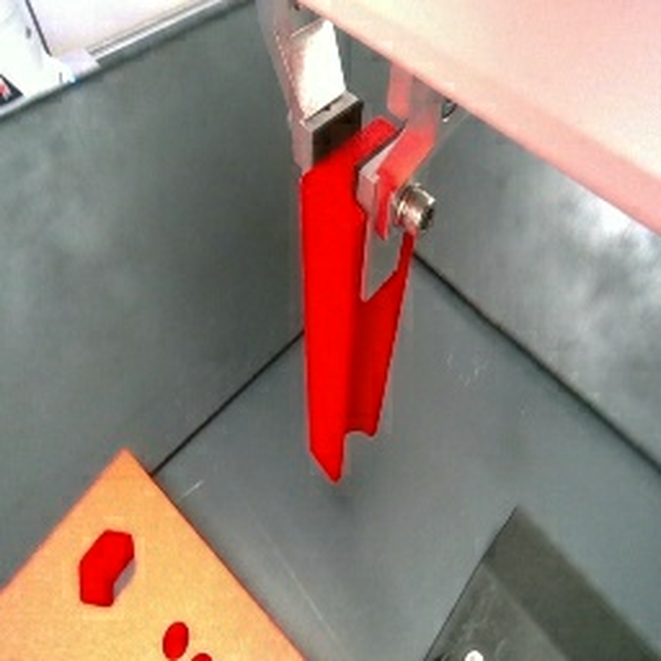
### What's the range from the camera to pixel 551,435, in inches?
13.3 inches

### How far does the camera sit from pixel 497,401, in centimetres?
35.4 centimetres

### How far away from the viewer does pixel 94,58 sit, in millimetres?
668 millimetres

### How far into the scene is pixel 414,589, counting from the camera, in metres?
0.285 metres

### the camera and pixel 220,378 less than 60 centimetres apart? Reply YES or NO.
YES

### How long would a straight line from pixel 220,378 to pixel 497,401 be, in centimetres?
24.0 centimetres

